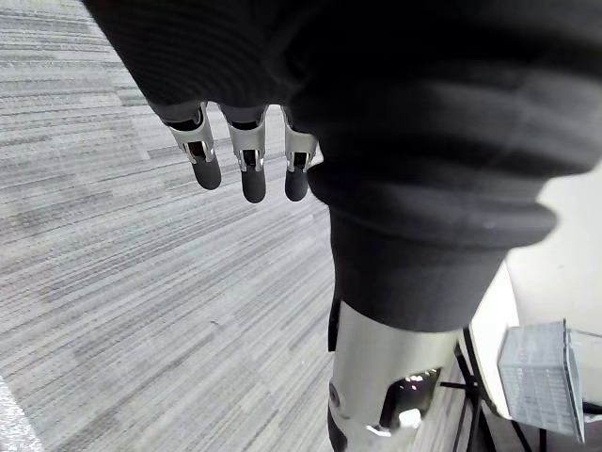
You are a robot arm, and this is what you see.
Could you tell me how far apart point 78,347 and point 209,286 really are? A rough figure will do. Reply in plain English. The distance from point 78,347 to point 209,286 is 25 centimetres.
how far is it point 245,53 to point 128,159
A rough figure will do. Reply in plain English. The actual distance between point 245,53 and point 128,159 is close to 63 centimetres.
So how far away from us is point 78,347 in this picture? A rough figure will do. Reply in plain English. In this image, the depth of point 78,347 is roughly 48 centimetres.
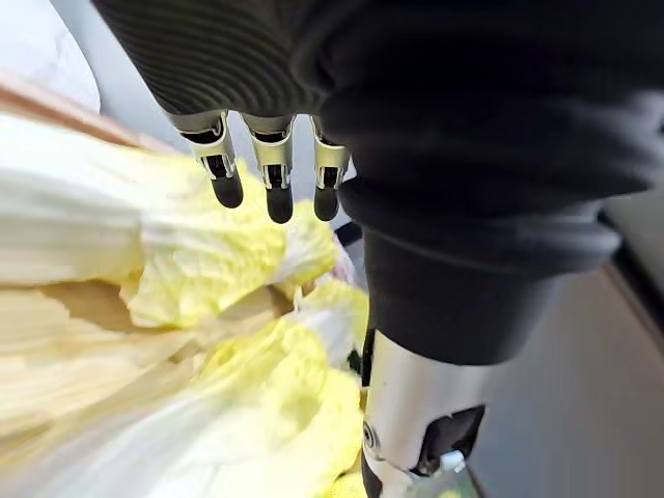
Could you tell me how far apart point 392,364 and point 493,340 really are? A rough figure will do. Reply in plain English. The distance from point 392,364 to point 493,340 is 2 centimetres.
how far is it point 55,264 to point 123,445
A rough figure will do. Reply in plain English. The actual distance between point 55,264 and point 123,445 is close to 8 centimetres.
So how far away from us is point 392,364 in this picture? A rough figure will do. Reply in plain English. In this image, the depth of point 392,364 is roughly 7 centimetres.
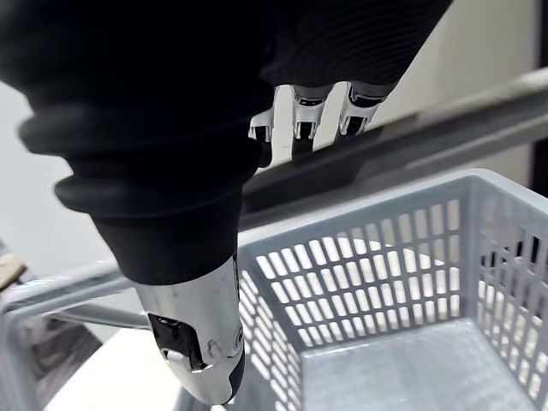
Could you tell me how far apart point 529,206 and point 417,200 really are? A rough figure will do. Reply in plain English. The distance from point 529,206 to point 417,200 is 8 centimetres.
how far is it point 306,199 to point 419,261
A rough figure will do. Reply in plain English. The actual distance between point 306,199 and point 419,261 is close to 25 centimetres.
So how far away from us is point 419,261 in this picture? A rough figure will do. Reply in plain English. In this image, the depth of point 419,261 is roughly 28 centimetres.
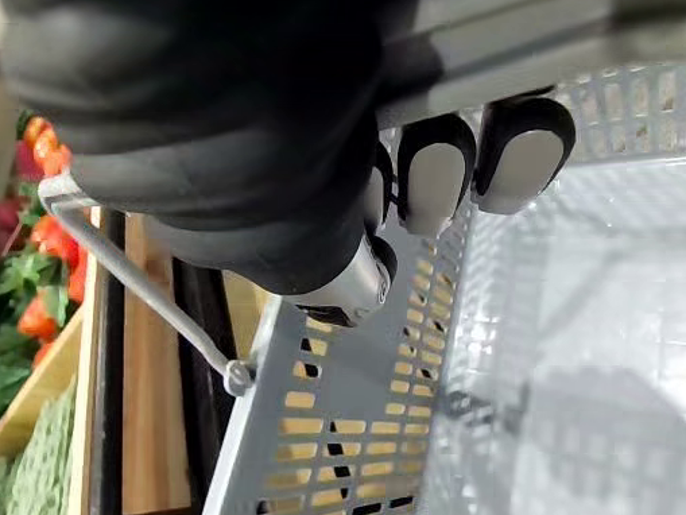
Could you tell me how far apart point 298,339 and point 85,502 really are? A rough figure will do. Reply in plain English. The distance from point 298,339 to point 85,502 is 22 centimetres.
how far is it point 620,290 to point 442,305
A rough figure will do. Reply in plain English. The actual distance between point 620,290 and point 442,305 is close to 12 centimetres.
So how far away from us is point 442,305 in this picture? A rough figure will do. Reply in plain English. In this image, the depth of point 442,305 is roughly 32 centimetres.
